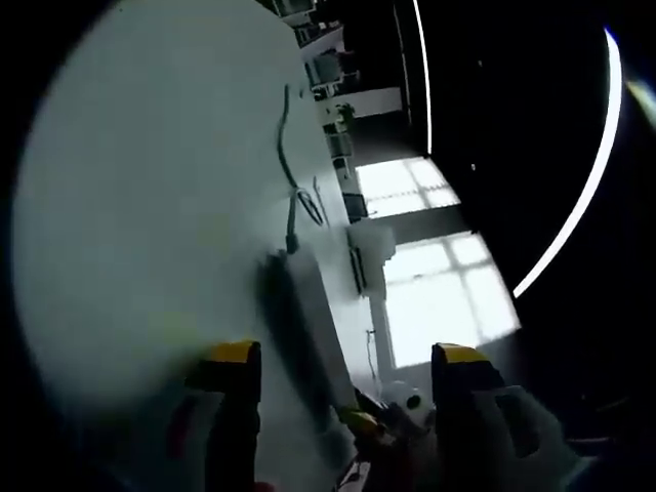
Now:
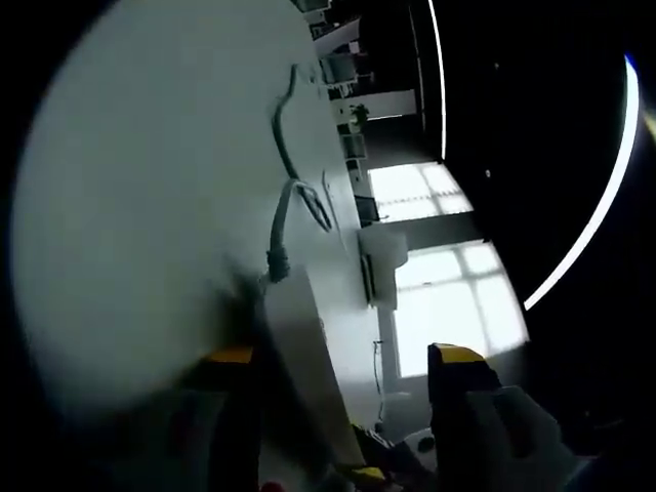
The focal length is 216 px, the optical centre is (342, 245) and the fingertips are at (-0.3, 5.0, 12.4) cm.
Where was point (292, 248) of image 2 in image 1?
[297, 240]
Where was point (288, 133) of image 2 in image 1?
[287, 149]
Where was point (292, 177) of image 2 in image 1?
[294, 187]
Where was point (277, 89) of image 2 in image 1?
[277, 113]
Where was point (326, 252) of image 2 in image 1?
[319, 247]
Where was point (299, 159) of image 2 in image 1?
[296, 169]
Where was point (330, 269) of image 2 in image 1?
[323, 262]
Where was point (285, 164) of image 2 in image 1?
[287, 175]
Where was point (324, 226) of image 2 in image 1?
[318, 222]
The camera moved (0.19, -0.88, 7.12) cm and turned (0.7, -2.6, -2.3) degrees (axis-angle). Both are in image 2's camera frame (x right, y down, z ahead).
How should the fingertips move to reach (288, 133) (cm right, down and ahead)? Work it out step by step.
Match in image 1: (287, 149)
Lens distortion: too large to triangulate
Estimated depth ≈ 23.2 cm
Right of the camera ≈ -6.6 cm
Down from the camera ≈ -13.7 cm
From the fingertips = (right, down, depth) - fingertips = (-6.6, -13.7, 23.2) - (-0.3, 5.0, 12.4) = (-6.3, -18.7, 10.8) cm
If I closed now, would that point be between the fingertips? no
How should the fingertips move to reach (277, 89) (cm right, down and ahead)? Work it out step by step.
Match in image 1: (277, 113)
Lens distortion: too large to triangulate
Estimated depth ≈ 20.3 cm
Right of the camera ≈ -8.0 cm
Down from the camera ≈ -19.0 cm
From the fingertips = (right, down, depth) - fingertips = (-8.0, -19.0, 20.3) - (-0.3, 5.0, 12.4) = (-7.7, -24.0, 7.9) cm
If I closed now, would that point be between the fingertips? no
